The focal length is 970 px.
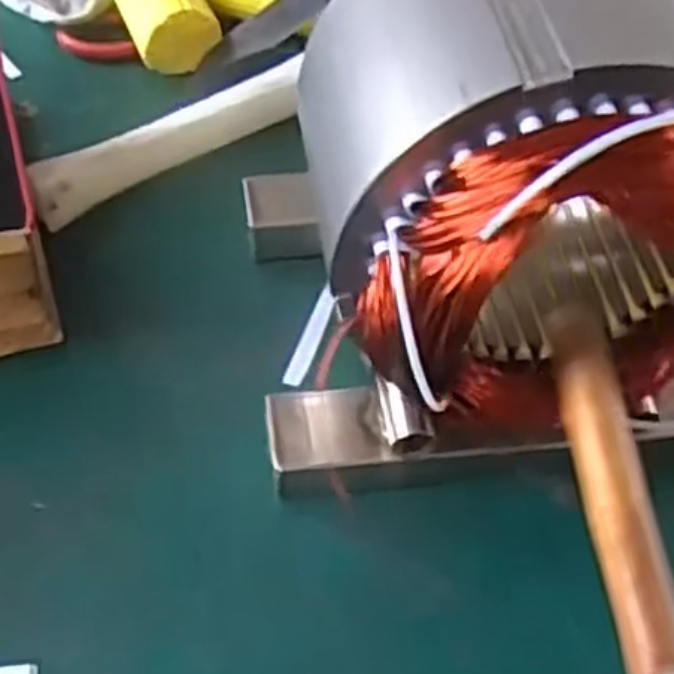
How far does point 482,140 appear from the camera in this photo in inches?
11.96

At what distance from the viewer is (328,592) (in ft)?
1.251

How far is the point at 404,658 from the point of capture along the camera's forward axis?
0.371m

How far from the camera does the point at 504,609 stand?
0.381m

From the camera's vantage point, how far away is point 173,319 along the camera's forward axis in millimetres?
476

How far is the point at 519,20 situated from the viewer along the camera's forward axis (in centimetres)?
30.6

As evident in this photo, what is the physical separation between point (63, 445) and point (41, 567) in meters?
0.059

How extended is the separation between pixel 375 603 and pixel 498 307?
0.419 ft

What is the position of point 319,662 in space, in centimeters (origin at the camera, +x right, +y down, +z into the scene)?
(-0.7, 12.4, 36.7)

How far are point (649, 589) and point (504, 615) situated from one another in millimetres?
77

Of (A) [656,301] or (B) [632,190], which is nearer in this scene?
(B) [632,190]

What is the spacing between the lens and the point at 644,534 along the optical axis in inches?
12.79

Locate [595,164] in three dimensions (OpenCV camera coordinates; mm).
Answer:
(77, -51, 294)

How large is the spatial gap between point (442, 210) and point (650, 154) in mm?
62

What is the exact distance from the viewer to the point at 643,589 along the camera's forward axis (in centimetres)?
31.7

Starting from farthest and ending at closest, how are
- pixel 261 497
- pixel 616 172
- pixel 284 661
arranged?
1. pixel 261 497
2. pixel 284 661
3. pixel 616 172

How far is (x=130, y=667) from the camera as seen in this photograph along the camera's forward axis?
358 mm

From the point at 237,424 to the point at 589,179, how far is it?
201mm

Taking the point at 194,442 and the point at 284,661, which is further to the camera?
the point at 194,442

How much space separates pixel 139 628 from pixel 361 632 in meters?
0.086

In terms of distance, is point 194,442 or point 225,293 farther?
point 225,293

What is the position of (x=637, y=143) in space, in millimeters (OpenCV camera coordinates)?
(88, -57, 291)

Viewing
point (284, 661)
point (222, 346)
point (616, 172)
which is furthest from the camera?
point (222, 346)
